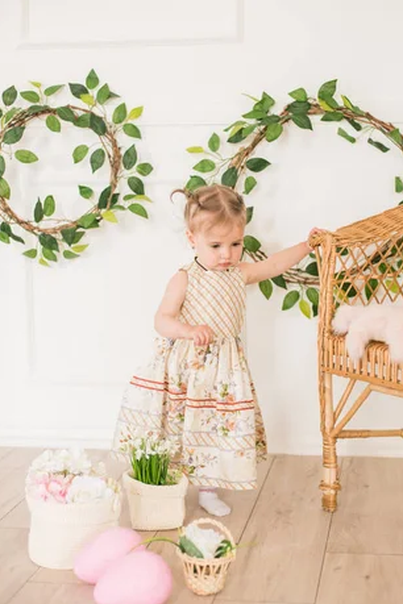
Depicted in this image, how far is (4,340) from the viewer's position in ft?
10.3

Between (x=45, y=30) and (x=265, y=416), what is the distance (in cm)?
145

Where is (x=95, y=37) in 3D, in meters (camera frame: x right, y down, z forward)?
(-0.35, -0.86, 2.98)

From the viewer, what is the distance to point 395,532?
2.24m

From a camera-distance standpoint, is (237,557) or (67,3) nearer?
(237,557)

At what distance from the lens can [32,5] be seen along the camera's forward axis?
9.88 ft

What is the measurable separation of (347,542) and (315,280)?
0.94 metres

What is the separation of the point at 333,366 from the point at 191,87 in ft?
3.57

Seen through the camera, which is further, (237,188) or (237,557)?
(237,188)

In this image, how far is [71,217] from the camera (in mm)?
3039

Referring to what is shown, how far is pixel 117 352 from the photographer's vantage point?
306 cm

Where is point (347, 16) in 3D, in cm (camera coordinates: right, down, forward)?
(45, -89, 284)

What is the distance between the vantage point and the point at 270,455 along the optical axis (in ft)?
9.73

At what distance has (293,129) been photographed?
2892 millimetres

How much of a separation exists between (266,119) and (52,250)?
813mm

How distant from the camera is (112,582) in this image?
183cm

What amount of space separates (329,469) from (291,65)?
1.28 m

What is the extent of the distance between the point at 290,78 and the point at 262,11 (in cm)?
23

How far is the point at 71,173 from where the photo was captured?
303 cm

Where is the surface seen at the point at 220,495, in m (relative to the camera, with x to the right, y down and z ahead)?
(0.05, 0.54, 2.58)

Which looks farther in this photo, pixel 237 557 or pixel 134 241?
pixel 134 241
